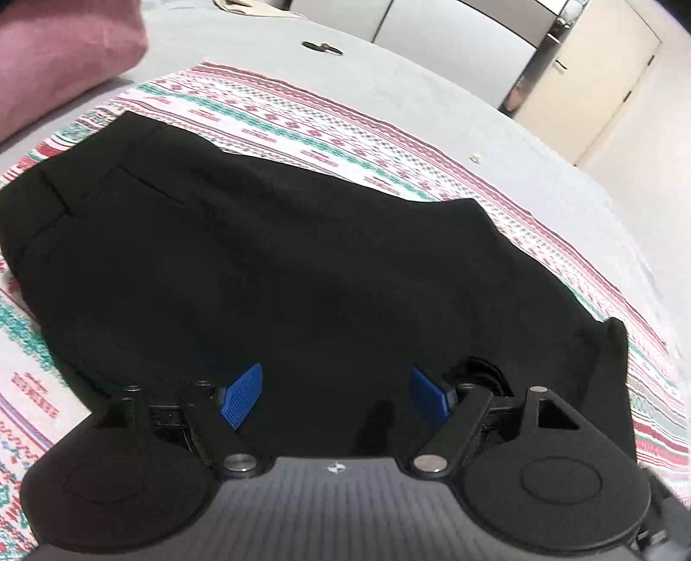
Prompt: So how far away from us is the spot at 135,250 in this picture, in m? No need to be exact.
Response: Roughly 0.15 m

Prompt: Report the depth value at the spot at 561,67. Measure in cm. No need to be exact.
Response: Roughly 138 cm

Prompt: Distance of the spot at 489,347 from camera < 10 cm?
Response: No

